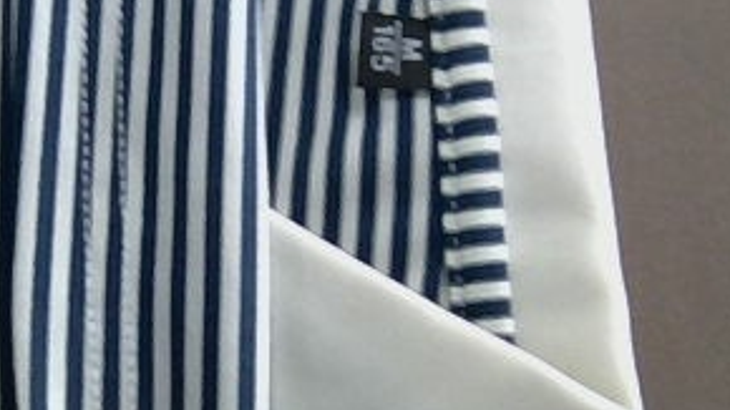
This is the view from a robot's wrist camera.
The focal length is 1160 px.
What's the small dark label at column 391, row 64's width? 1.2 cm.
